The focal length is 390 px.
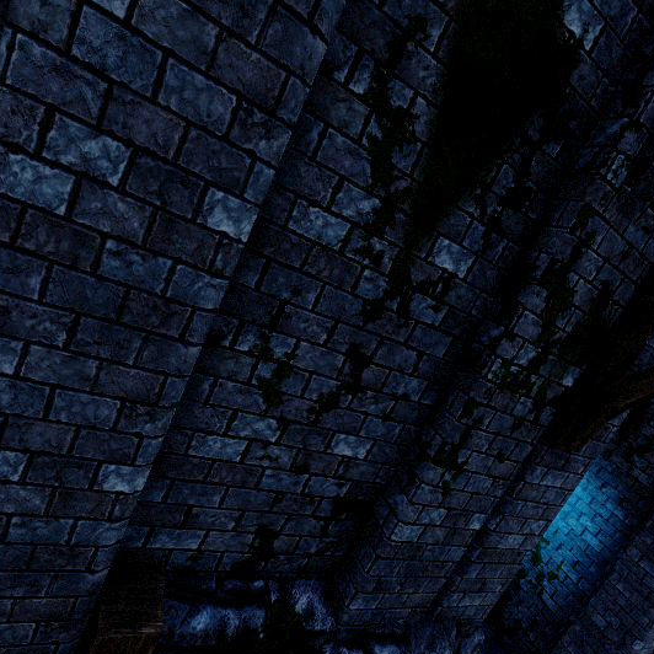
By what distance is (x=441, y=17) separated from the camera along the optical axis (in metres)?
2.05

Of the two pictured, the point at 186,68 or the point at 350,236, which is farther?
the point at 350,236

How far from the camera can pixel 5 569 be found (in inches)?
80.3

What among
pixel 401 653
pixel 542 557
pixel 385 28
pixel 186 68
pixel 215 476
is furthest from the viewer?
pixel 542 557

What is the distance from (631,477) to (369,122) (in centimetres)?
849

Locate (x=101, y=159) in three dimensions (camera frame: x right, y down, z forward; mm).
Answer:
(-885, -658, 1532)

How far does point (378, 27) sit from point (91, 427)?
2439 millimetres

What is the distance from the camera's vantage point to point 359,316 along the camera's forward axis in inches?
101

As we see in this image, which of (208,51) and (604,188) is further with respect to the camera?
(604,188)

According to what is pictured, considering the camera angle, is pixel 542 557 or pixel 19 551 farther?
pixel 542 557

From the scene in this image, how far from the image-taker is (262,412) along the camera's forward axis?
8.46ft

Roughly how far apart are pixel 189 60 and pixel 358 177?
1015 millimetres

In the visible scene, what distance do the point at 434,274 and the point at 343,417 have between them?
119 centimetres

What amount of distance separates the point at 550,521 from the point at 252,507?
2.97 meters

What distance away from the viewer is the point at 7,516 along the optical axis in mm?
1940

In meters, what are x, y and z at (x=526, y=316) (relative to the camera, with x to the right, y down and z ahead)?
(1.36, -0.07, 2.70)

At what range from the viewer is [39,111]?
1.41 meters

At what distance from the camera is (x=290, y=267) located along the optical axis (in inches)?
89.6

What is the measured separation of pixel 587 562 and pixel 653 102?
8.33m

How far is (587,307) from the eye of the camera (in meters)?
2.88

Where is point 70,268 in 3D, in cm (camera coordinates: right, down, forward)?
(-107, -24, 163)

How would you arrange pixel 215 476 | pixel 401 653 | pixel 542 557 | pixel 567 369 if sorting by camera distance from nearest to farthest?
1. pixel 215 476
2. pixel 567 369
3. pixel 401 653
4. pixel 542 557

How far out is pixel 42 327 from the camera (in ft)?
5.51
